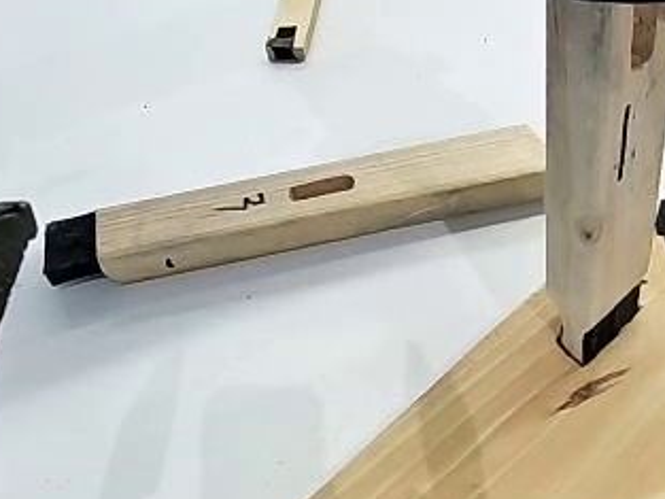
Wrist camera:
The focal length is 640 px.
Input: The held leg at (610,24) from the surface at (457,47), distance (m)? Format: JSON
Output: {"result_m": 0.240}
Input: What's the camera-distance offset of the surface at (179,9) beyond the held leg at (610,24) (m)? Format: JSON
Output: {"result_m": 0.288}
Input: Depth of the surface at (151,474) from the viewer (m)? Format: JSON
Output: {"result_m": 0.259}
